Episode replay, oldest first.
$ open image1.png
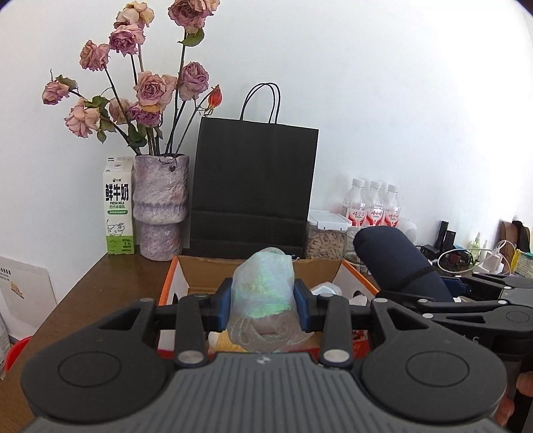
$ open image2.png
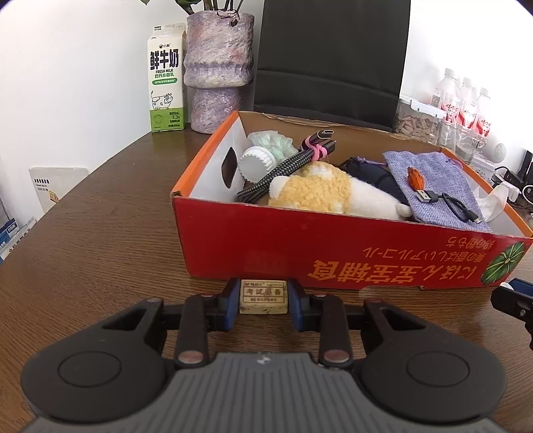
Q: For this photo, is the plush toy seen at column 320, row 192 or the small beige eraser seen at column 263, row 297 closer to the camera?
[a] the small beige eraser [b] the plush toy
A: a
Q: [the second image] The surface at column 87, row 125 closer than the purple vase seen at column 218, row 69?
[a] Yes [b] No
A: b
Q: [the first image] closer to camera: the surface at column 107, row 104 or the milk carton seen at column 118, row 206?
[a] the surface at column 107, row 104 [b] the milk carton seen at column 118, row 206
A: a
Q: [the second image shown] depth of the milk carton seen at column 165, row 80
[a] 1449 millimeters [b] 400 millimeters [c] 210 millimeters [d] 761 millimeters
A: b
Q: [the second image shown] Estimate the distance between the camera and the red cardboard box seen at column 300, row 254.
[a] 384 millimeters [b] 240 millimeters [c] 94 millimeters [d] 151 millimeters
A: d
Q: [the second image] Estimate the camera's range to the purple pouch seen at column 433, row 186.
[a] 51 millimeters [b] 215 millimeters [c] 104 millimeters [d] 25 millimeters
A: b
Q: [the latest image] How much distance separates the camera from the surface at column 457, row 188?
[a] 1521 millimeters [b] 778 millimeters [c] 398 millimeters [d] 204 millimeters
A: d
